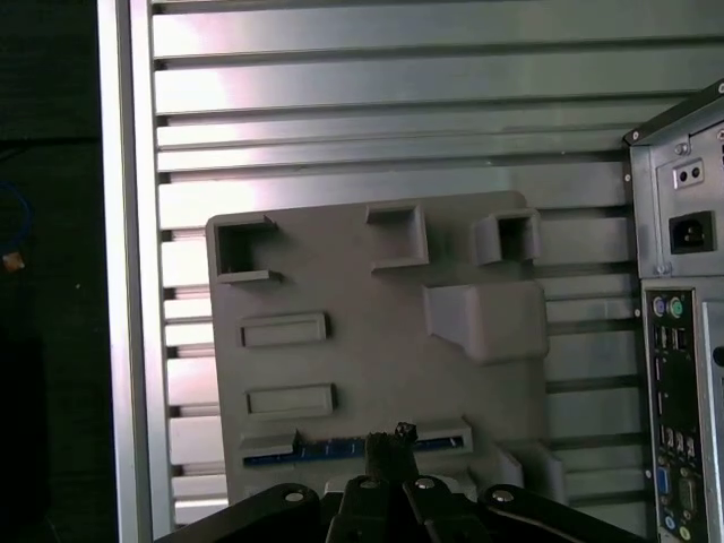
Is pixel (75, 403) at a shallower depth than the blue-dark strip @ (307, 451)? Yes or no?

no

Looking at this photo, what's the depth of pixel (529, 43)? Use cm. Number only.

31

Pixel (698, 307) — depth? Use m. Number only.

0.25

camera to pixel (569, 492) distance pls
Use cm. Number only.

31

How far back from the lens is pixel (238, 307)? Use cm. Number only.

30

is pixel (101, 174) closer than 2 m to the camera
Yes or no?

yes

